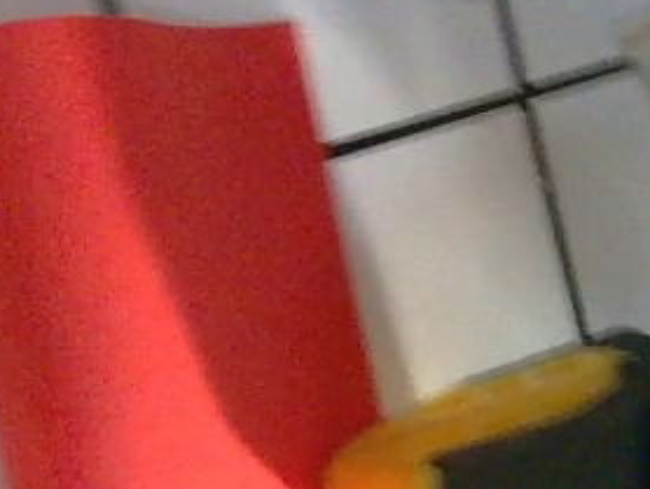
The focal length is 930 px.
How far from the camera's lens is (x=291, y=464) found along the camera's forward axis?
0.628 ft

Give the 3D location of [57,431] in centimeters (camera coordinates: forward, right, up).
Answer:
(16.5, -4.9, -3.4)

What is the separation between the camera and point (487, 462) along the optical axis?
15.9 centimetres

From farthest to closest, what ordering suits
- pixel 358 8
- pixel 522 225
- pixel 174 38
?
pixel 522 225, pixel 358 8, pixel 174 38

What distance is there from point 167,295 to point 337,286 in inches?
1.57

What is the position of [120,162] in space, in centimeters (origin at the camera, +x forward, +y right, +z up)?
(17.4, -3.9, 1.6)

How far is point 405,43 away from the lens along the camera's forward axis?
21.3 centimetres

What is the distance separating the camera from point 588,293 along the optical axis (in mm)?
242

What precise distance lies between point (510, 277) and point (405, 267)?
0.03 metres

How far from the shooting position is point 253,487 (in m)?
0.19

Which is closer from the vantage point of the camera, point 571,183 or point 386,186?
point 386,186

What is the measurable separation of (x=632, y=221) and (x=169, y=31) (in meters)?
0.14

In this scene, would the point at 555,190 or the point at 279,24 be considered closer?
the point at 279,24

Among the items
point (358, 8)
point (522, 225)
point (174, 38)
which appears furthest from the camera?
point (522, 225)

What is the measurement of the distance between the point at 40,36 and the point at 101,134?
0.02 m

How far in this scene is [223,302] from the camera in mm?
185

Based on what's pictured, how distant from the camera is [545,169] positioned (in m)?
0.24

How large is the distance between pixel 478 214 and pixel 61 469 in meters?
0.11

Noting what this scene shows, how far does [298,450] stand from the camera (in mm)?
192

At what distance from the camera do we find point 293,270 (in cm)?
19.4

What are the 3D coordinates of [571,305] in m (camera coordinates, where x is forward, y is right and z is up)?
(0.238, 0.061, -0.015)

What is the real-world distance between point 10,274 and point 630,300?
16.2 centimetres

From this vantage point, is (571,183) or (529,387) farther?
(571,183)
